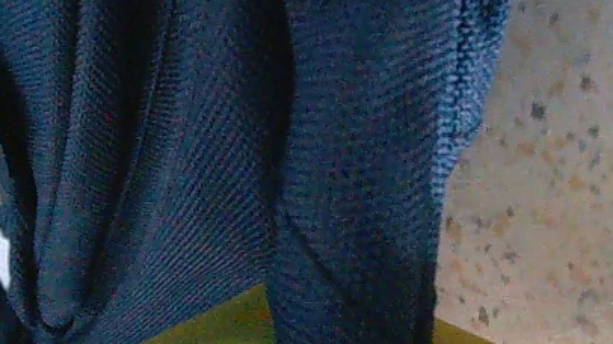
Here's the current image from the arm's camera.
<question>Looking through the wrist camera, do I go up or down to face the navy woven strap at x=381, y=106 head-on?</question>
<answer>Up, in the camera frame.</answer>
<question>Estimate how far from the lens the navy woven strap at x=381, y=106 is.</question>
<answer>Its depth is about 6.7cm.</answer>
